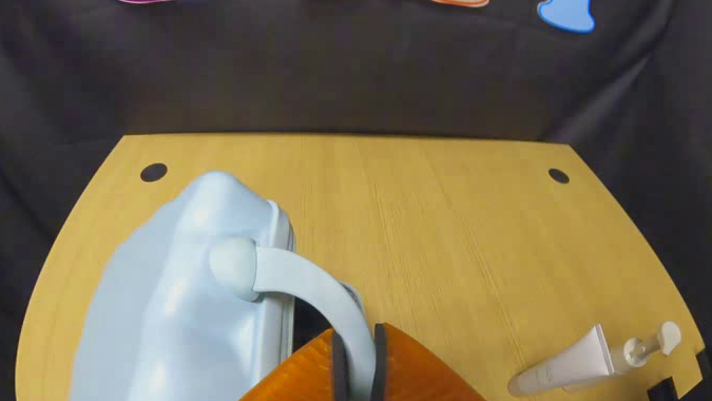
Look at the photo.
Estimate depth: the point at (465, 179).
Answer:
about 616 millimeters
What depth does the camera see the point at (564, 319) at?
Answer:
about 398 millimeters
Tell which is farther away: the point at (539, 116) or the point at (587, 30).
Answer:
the point at (539, 116)
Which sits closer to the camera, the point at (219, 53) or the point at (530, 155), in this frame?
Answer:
the point at (219, 53)
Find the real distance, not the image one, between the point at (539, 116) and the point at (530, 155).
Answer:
about 115 millimeters
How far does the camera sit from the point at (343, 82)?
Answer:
about 588 millimeters
